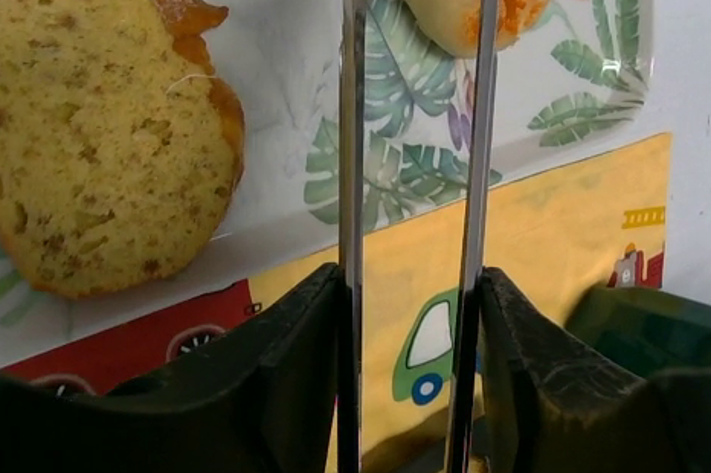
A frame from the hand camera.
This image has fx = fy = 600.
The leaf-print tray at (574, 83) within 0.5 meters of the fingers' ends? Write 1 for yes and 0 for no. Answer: 1
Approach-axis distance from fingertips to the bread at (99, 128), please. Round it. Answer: Around 0.04 meters forward.
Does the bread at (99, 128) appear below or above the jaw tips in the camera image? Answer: In the camera image, the bread at (99, 128) is above the jaw tips.
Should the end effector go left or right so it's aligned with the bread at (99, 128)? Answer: Left, judging by the image.
